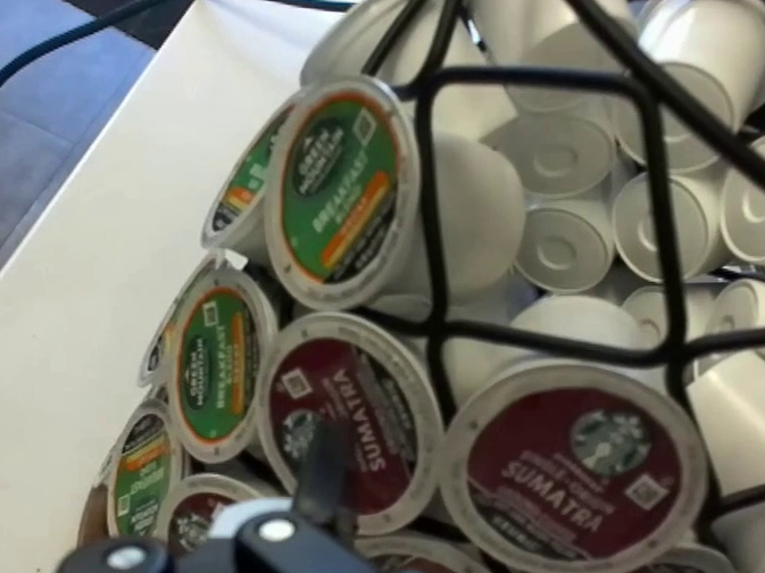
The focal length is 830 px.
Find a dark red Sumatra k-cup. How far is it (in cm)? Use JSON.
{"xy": [575, 468], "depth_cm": 15.6}
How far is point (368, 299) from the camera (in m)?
0.171
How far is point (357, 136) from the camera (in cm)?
17.5
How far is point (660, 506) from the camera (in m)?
0.157
